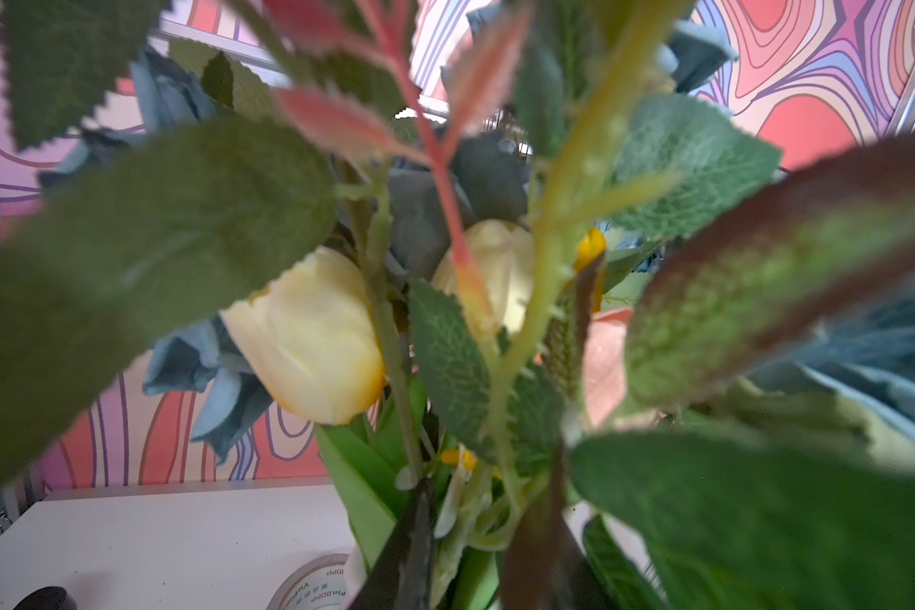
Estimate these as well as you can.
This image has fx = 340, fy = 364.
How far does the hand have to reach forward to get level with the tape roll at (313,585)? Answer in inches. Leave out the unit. 4.1
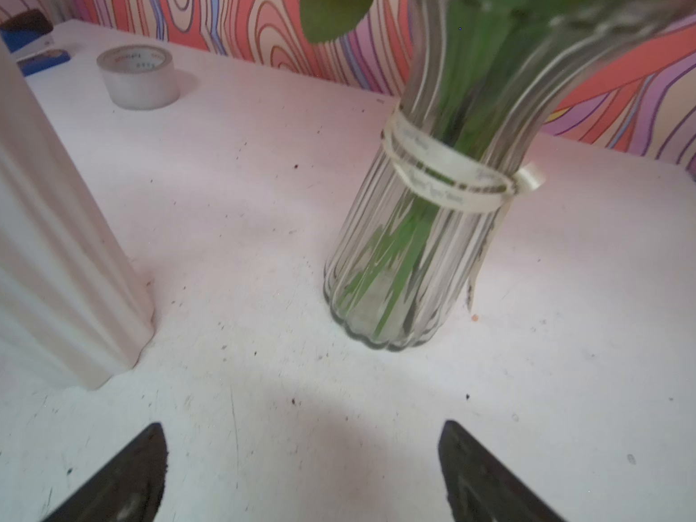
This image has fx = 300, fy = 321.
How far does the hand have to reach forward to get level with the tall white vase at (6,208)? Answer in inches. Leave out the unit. 2.0
